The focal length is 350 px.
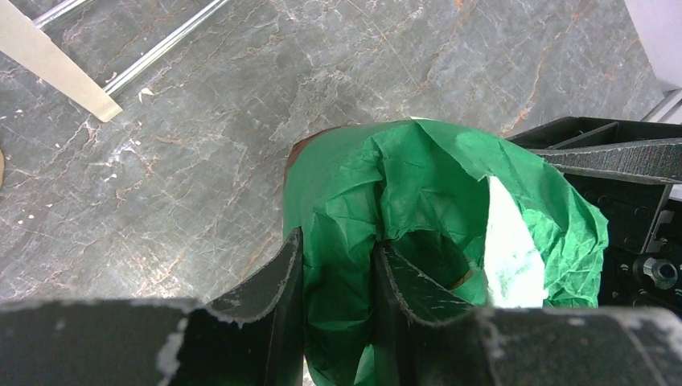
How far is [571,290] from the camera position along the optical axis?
0.388ft

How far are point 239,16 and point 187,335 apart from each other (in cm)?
33.0

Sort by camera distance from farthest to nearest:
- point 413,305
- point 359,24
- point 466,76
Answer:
point 466,76, point 359,24, point 413,305

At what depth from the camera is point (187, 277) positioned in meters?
0.290

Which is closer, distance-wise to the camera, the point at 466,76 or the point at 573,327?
the point at 573,327

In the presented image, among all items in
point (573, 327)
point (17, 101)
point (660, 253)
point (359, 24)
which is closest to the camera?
point (573, 327)

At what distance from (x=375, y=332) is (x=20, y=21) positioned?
7.10 inches

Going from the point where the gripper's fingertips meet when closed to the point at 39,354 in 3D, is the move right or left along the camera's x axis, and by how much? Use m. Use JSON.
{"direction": "left", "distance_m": 0.025}

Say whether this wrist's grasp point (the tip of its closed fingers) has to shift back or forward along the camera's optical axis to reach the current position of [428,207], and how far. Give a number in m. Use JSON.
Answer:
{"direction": "back", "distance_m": 0.032}

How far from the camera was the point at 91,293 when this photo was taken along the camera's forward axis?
0.267 meters

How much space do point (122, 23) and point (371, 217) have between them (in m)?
0.284

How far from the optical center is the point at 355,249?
0.365 feet

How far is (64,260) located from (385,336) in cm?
28.4

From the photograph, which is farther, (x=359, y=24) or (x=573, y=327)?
(x=359, y=24)

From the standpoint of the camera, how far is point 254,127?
30.9 centimetres

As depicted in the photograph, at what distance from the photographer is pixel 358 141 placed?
0.399 feet

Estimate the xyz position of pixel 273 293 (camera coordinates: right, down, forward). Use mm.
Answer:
(-17, 23, 81)

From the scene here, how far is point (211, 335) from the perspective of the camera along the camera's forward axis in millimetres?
39

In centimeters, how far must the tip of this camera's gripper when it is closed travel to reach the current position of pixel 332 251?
3.7

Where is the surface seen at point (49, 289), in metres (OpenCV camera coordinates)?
(-0.223, 0.071, 0.258)

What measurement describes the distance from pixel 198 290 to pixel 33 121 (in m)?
0.176

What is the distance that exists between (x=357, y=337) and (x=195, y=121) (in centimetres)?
24.9

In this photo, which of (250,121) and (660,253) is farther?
(250,121)

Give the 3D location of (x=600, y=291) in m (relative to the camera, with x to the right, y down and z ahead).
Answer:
(0.142, 0.054, 0.193)

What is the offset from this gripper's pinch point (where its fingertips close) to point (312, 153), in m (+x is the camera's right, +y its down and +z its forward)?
(-0.014, -0.037, 0.010)

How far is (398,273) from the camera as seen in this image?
3.74 inches

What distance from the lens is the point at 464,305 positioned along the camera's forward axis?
2.94 inches
